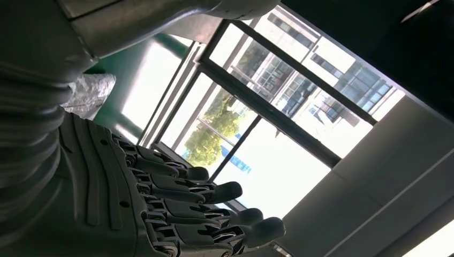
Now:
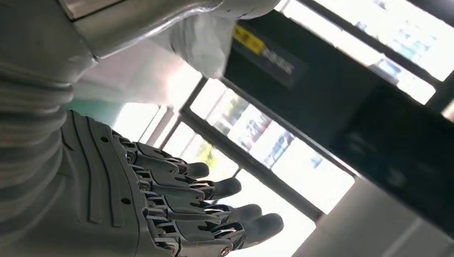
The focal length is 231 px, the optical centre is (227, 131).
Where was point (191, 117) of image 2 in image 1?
[211, 67]
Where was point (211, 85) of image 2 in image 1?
[229, 33]
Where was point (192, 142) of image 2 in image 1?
[211, 92]
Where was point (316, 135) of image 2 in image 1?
[356, 47]
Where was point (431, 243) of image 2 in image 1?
[443, 185]
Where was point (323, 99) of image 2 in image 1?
[366, 12]
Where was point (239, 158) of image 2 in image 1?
[258, 106]
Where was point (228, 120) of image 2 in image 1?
[247, 69]
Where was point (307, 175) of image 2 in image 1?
[325, 123]
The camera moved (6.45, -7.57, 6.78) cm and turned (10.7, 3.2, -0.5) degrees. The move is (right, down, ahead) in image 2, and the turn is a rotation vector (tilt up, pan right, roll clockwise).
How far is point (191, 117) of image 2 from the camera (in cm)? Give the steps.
Same point in image 1: (211, 67)
Lens distortion: small
Corrected for the turn = (211, 67) rotated by (-10.7, -3.2, 0.5) degrees = (199, 111)
Parallax in x = 199 - 191 = 8 px, too small to triangulate
Estimated depth ~ 244.9 cm
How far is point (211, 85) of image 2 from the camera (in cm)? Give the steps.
Same point in image 1: (229, 33)
Lens distortion: small
Corrected for the turn = (229, 33) rotated by (-10.7, -3.2, 0.5) degrees = (217, 81)
Parallax in x = 217 - 211 = 6 px, too small to triangulate
Estimated depth ~ 245.7 cm
